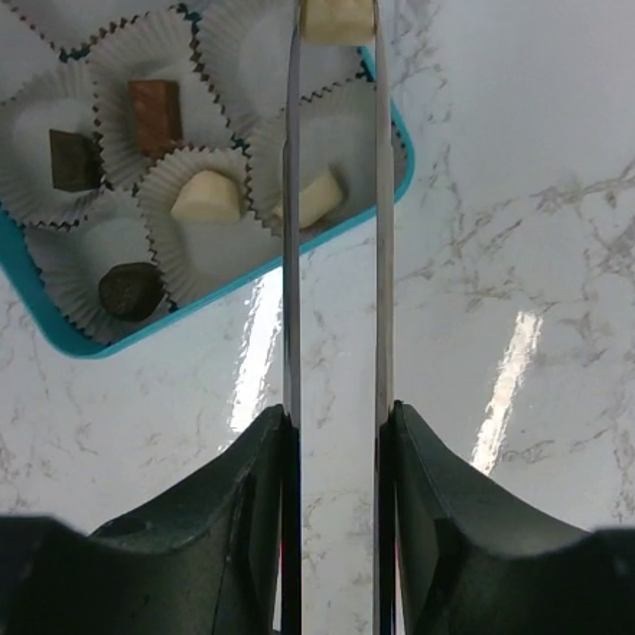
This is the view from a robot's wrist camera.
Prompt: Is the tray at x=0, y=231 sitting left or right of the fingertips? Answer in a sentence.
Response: In the photo, the tray at x=0, y=231 is found to the left of the gripper.

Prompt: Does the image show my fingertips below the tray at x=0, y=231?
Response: Yes.

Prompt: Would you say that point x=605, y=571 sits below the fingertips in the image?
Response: Yes.

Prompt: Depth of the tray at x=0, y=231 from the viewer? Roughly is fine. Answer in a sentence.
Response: From the lens, the tray at x=0, y=231 is about 26 centimetres away.

